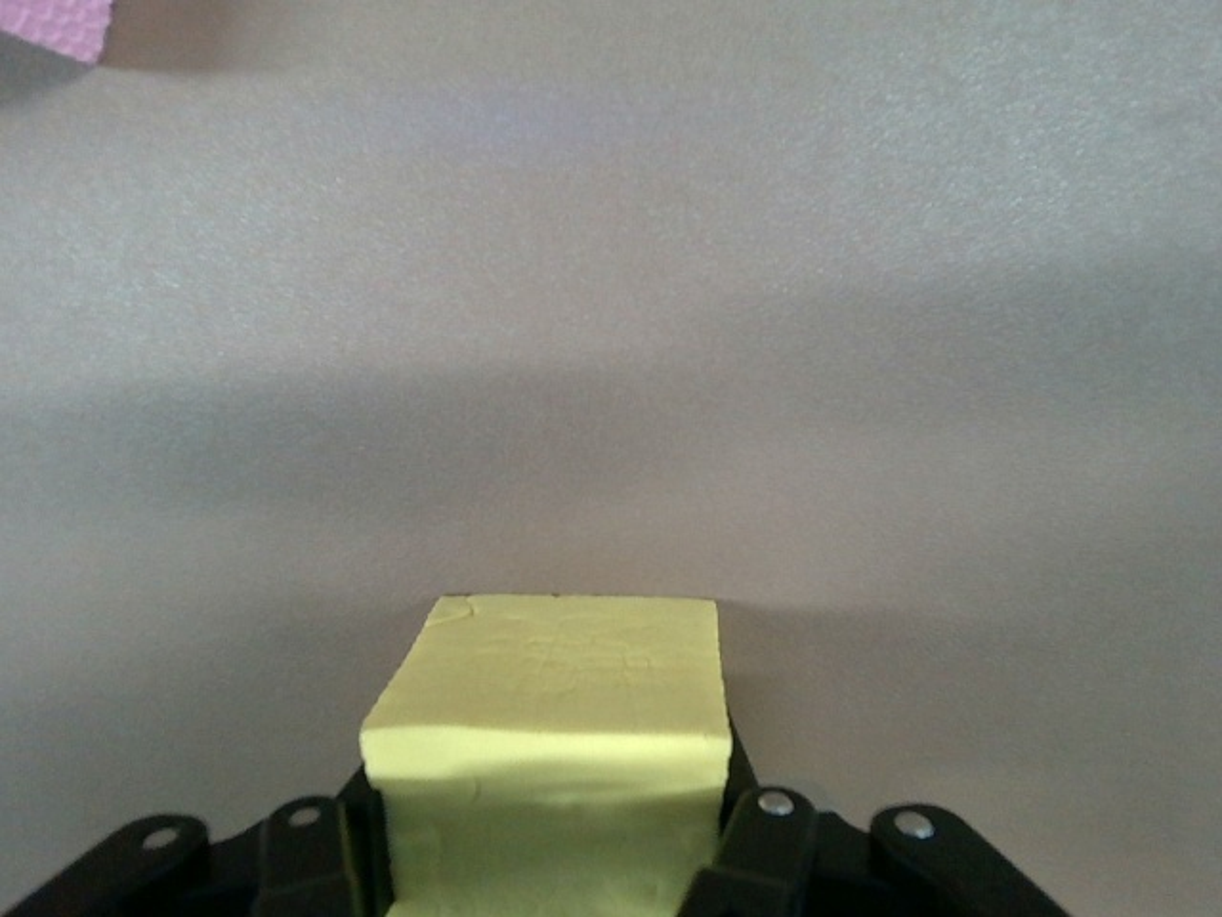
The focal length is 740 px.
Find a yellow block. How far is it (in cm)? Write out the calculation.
Pixel: (545, 744)
Opposite edges: (363, 756), (728, 756)
Size in pixels = 728 − 363 = 365 px
Physical size ≈ 5.7 cm
Depth = focal length × physical size / size in pixels = 740 × 5.7 / 365 = 11.6 cm
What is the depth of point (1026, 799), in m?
0.175
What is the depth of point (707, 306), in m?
0.154
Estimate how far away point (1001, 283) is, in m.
0.149
